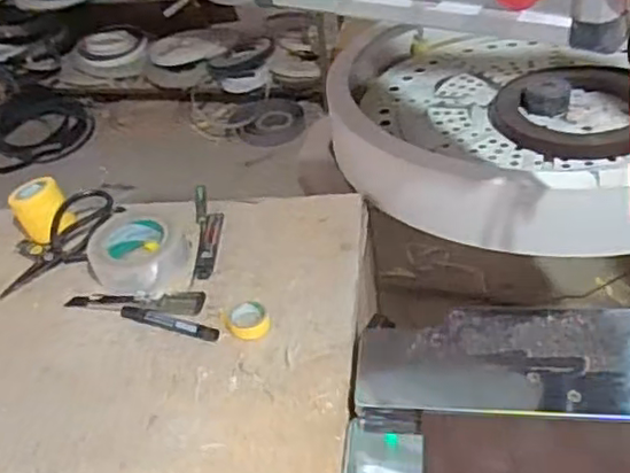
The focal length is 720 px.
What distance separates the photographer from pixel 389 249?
85.59 inches

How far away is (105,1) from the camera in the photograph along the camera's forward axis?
272.2 cm

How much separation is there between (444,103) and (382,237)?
1.061 metres

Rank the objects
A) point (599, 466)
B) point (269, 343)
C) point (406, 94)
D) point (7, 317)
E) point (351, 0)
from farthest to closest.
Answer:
point (406, 94) > point (7, 317) > point (269, 343) > point (351, 0) > point (599, 466)

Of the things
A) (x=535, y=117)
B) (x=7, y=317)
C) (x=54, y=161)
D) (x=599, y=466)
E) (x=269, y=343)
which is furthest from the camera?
(x=54, y=161)

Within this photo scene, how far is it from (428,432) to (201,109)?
7.983 feet

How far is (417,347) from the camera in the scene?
0.732 metres

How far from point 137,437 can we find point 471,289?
5.057ft

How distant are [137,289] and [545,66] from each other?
30.51 inches

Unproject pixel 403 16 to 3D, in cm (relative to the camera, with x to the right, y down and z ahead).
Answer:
(8.2, -20.3, 65.9)

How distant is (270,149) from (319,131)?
1.592 meters

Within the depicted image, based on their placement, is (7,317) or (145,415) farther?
(7,317)

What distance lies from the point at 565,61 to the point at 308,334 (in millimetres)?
719

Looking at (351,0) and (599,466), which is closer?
(599,466)

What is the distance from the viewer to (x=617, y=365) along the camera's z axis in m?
0.690

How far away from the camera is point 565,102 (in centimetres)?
105.4

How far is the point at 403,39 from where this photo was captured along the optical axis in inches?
49.95

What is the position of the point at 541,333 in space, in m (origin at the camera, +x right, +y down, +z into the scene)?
(0.228, 0.098, 0.728)

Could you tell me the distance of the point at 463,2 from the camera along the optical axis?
0.624 meters

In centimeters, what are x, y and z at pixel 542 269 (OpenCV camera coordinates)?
(63.9, 9.2, 202.1)

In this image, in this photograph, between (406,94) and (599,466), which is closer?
(599,466)

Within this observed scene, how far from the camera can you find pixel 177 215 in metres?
1.000

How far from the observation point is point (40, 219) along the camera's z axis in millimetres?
962
